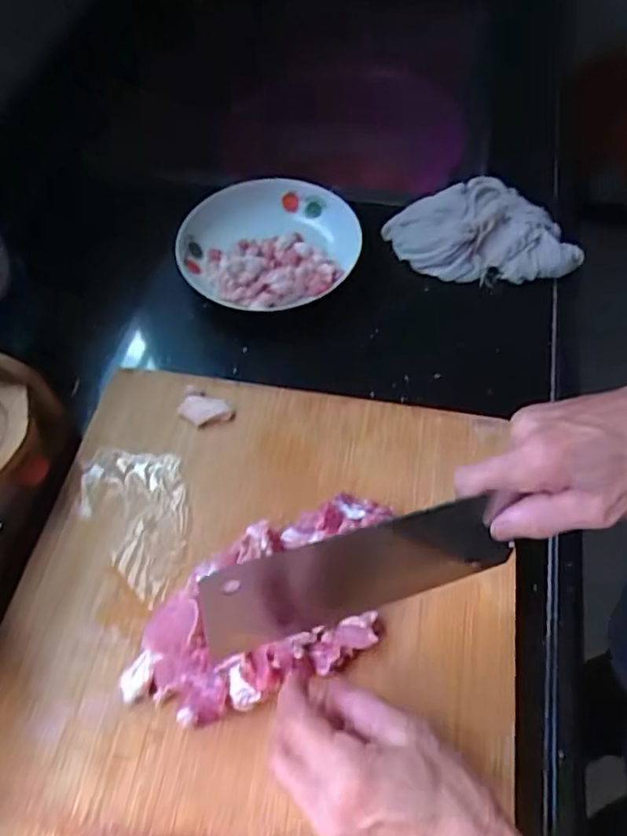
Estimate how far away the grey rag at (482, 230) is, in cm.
57.8
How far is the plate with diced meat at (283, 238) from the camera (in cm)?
57.2
